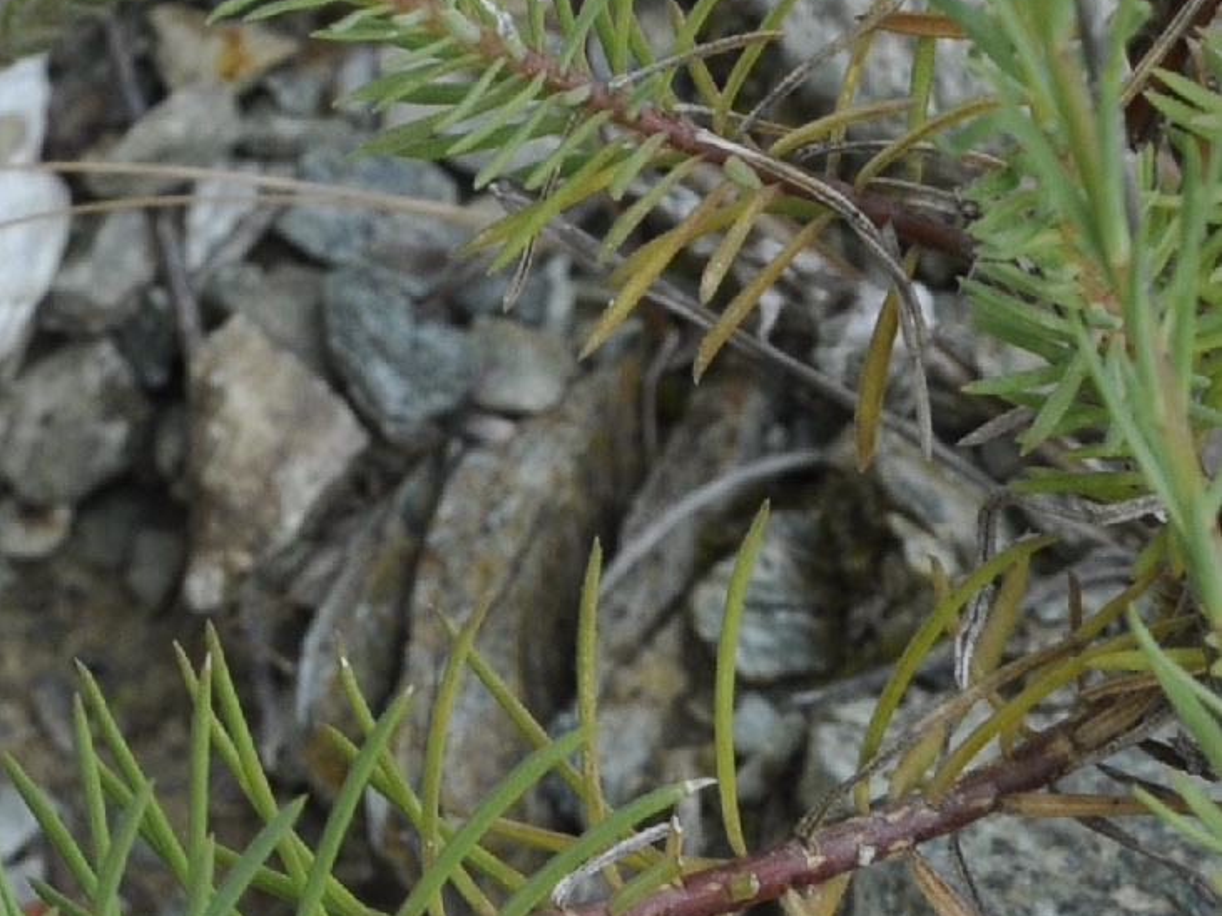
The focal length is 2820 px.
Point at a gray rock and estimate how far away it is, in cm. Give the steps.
Pixel: (514, 579)
Edges: (403, 870), (609, 363)
Size in pixels = sqrt((609 - 403)^2 + (870 - 363)^2) = 547 px
Physical size: about 4.4 cm
Distance = focal length * physical size / size in pixels = 2820 * 4.4 / 547 = 22.7 cm
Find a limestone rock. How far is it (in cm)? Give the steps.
Pixel: (258, 455)
Edges: (218, 605), (274, 348)
Size in pixels = sqrt((274 - 218)^2 + (605 - 348)^2) = 263 px
Physical size: about 2.2 cm
Distance = focal length * physical size / size in pixels = 2820 * 2.2 / 263 = 23.6 cm
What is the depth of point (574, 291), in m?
0.236
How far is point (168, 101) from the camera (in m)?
0.240
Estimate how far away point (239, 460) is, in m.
0.234
